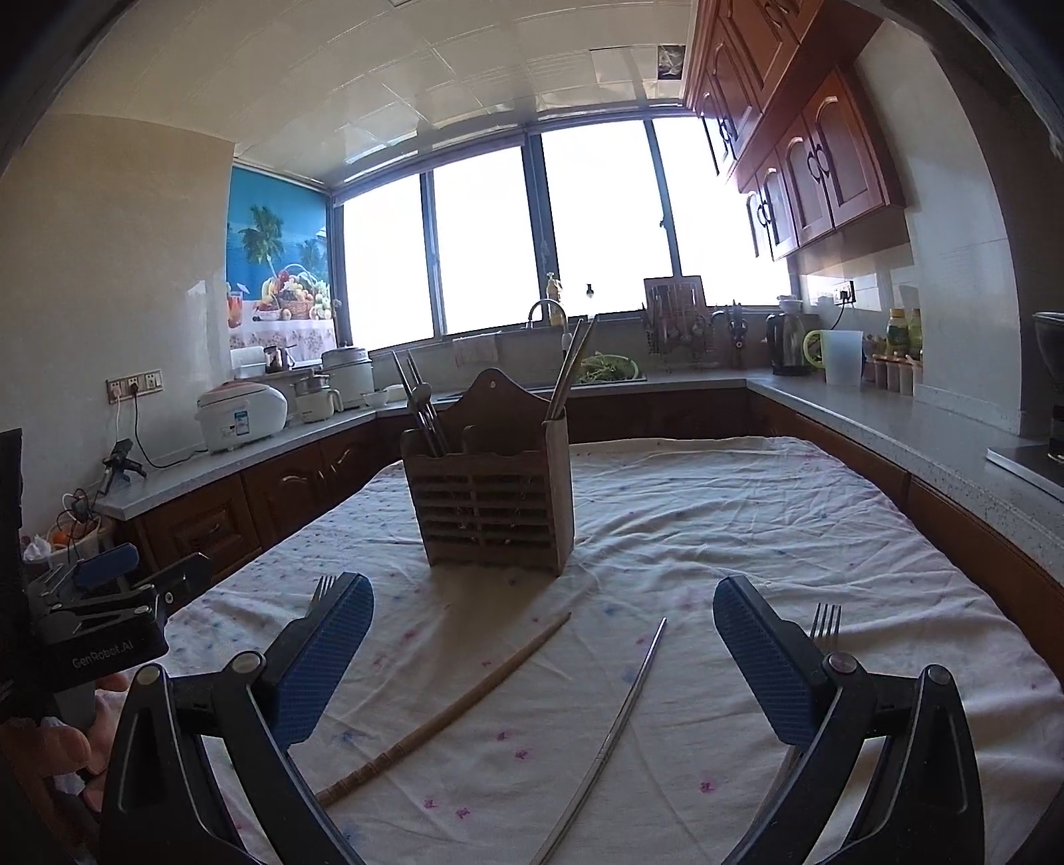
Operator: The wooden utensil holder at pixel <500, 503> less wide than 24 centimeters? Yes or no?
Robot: Yes
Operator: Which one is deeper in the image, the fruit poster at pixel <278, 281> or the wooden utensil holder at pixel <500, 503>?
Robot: The fruit poster
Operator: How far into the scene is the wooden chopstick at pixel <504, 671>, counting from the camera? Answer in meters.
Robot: 0.247 meters
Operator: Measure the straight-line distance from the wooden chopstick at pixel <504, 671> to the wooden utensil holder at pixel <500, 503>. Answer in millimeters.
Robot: 153 millimeters
